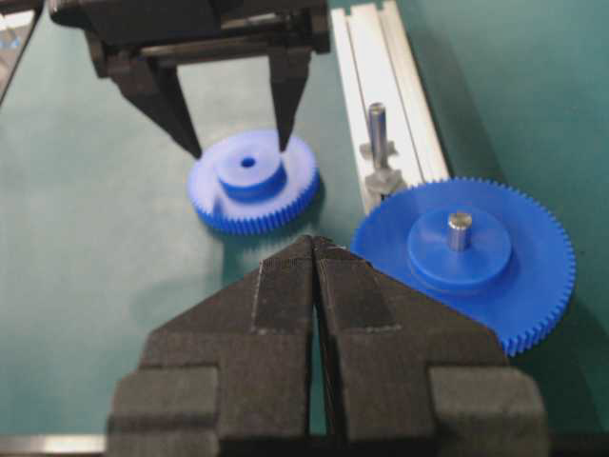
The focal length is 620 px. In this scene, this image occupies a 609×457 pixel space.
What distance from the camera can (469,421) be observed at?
7.7 centimetres

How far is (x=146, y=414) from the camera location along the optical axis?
0.08 meters

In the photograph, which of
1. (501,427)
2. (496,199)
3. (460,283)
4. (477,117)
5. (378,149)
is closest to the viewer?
(501,427)

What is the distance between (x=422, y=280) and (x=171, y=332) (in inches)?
10.15

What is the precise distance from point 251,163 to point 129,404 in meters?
0.40

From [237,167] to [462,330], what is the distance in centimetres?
37.7

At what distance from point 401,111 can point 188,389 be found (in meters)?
0.43

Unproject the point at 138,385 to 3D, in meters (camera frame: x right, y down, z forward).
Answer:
(-0.021, 0.019, 0.079)

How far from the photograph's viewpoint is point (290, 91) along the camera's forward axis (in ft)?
1.19

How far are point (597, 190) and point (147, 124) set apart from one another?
37.2 cm

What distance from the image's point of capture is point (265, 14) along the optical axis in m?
0.32

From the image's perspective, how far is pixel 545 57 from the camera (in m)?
0.53

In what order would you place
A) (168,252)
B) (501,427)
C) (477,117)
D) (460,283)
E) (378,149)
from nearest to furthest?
(501,427) → (460,283) → (378,149) → (168,252) → (477,117)

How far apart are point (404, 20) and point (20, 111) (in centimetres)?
38.3

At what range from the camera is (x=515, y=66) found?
52.6 centimetres

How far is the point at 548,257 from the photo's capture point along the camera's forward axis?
33.2 cm

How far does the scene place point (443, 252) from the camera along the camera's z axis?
0.33m

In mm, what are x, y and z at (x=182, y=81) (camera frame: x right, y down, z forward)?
(-114, -149, 591)

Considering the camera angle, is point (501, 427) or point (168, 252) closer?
point (501, 427)

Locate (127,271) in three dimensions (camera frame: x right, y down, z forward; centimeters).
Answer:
(-12.4, 2.4, 44.3)

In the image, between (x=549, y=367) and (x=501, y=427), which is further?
(x=549, y=367)

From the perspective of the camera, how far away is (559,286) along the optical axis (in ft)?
1.05

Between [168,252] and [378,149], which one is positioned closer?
[378,149]
